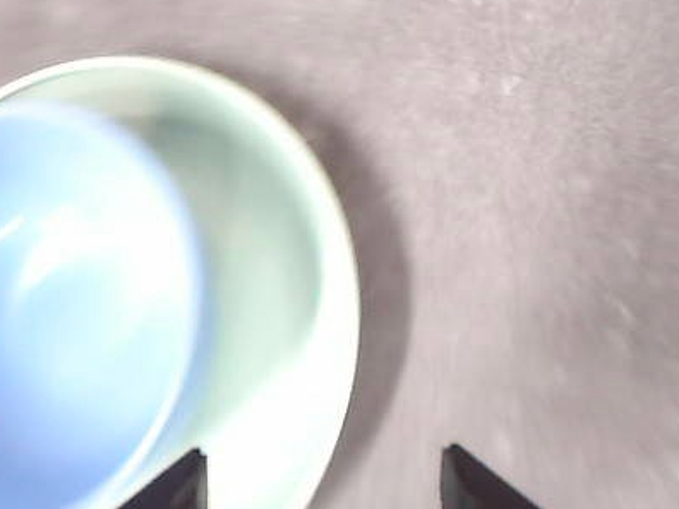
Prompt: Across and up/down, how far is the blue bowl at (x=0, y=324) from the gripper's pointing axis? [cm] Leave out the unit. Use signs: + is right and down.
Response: -11.4, 4.0

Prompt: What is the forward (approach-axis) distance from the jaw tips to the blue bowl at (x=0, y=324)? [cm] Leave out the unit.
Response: 14.8

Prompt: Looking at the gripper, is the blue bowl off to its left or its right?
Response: left

